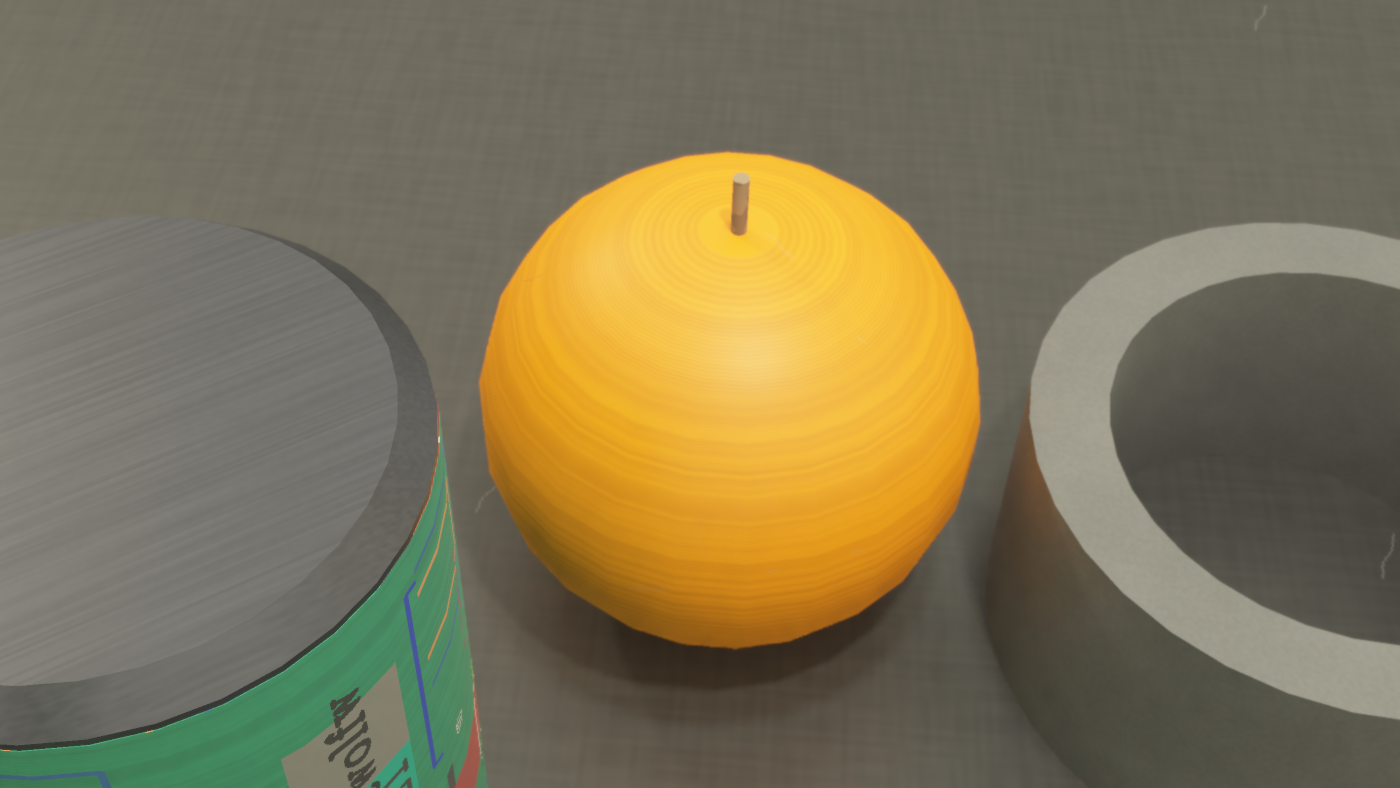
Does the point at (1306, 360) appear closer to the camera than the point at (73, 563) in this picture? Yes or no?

no

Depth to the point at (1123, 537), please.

26.0 centimeters

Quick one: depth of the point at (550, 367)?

26.0 centimeters

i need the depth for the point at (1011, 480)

29.1 centimeters

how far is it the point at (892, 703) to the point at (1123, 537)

5.6 centimeters

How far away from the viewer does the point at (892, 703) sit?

29.6 centimeters

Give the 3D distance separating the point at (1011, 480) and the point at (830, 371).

5.4 centimeters

